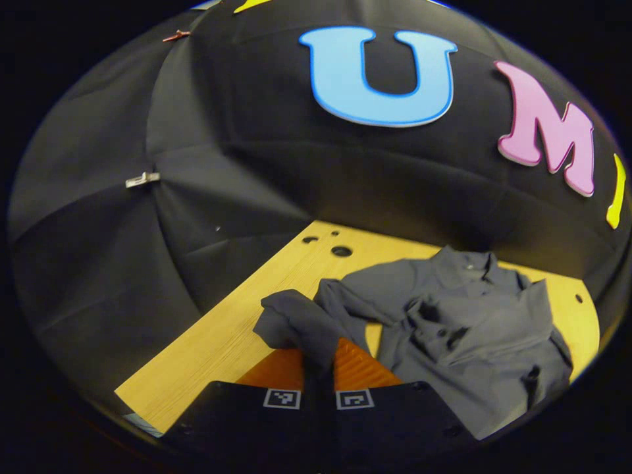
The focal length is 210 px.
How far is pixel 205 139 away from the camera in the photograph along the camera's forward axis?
49.5 centimetres

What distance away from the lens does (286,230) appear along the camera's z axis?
674mm

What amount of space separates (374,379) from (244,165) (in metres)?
0.631

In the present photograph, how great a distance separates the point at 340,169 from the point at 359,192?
8.3 centimetres

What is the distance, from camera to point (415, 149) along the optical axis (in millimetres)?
374

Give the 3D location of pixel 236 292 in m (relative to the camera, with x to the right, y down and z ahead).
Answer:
(-0.157, 0.122, 0.378)

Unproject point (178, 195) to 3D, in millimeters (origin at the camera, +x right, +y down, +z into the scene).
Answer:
(-398, -138, 509)

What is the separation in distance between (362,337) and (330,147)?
449mm

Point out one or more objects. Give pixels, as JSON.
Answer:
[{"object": "garment", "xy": [466, 315]}]

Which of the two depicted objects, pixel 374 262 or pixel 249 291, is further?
pixel 374 262

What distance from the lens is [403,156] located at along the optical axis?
0.398 meters

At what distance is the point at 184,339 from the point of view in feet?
0.839

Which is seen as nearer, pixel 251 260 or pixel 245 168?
pixel 245 168

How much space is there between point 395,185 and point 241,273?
0.564m

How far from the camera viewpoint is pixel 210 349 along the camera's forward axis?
9.77 inches

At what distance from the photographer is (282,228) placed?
2.197ft

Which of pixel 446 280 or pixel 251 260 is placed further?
pixel 251 260

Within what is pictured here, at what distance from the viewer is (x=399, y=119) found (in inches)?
13.39
